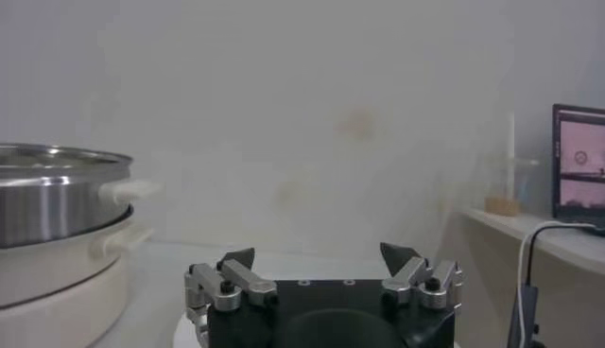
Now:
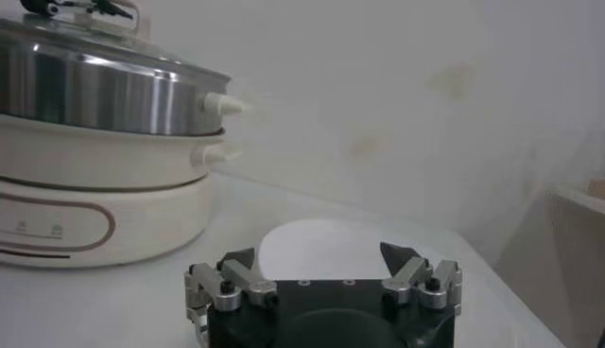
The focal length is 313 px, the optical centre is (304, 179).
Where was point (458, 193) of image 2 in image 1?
[381, 225]
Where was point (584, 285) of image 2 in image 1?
[501, 289]
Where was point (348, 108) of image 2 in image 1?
[269, 160]
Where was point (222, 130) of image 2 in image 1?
[130, 210]
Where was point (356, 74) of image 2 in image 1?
[272, 128]
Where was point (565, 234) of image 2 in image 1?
[477, 246]
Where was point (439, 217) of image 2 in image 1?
[368, 249]
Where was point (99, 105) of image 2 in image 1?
out of view
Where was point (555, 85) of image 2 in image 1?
[443, 121]
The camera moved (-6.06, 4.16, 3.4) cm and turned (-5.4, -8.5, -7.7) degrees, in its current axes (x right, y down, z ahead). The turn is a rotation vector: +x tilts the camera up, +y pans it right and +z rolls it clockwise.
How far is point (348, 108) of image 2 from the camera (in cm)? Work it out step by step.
Same point in image 1: (269, 160)
Lens distortion: small
With the camera's turn undone = (269, 160) rotated by (5.4, 8.5, 7.7) degrees = (320, 129)
Disparity in x = 320 - 348 = -28 px
Pixels from centre = 320 - 304 = 16 px
Depth = (focal length * move right - pixels from centre * move ahead) / disparity = (313 * (-6.06) - 16 * 3.4) / (-28) = (-1896.78 - 54.4) / (-28) = -1951.18 / (-28) = 69.7 cm
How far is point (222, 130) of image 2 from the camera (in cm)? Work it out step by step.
Same point in image 1: (130, 210)
Lens distortion: small
With the camera's turn undone = (130, 210) rotated by (5.4, 8.5, 7.7) degrees = (186, 160)
Disparity in x = 186 - 222 = -36 px
Pixels from centre = 186 - 304 = -118 px
Depth = (focal length * move right - pixels from centre * move ahead) / disparity = (313 * (-6.06) - (-118) * 3.4) / (-36) = (-1896.78 - (-401.2)) / (-36) = -1495.58 / (-36) = 41.5 cm
